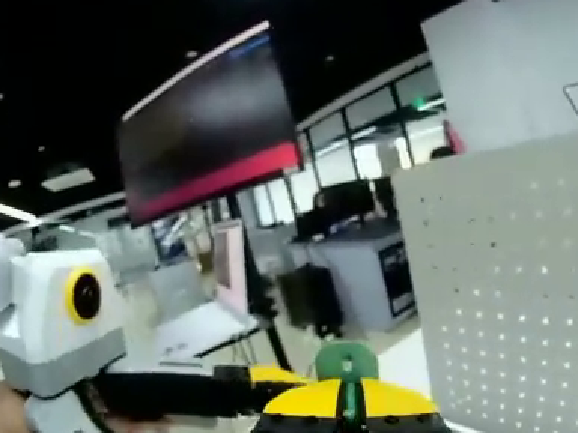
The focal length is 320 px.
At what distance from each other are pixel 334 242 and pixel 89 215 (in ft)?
16.873

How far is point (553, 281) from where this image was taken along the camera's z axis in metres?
0.203

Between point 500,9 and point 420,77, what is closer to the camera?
point 500,9

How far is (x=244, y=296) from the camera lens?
73.7cm

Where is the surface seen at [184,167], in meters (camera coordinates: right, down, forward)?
(-0.258, -0.119, 0.746)

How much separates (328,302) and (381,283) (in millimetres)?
503

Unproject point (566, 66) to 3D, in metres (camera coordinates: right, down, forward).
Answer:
(2.074, -1.250, 1.574)

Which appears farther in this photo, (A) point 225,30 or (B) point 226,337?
(A) point 225,30

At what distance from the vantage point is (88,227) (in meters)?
5.344

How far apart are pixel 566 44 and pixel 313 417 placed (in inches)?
115.05

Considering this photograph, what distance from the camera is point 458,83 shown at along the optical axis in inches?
93.26

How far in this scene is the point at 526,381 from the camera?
0.233m

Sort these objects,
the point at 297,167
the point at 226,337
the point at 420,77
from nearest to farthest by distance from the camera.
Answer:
the point at 297,167 → the point at 226,337 → the point at 420,77

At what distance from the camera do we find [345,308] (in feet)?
8.664

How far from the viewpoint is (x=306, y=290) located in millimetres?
2564

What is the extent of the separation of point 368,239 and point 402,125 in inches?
84.61

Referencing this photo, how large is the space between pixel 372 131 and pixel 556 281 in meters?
4.427

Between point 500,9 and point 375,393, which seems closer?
point 375,393

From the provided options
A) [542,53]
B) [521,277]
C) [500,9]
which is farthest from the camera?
[500,9]

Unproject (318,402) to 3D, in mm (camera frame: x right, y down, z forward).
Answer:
(7, 55, 83)

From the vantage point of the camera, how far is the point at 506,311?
0.250 metres

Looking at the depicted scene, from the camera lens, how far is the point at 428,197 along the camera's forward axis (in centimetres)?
31.2

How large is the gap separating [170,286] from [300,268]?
230.2 centimetres
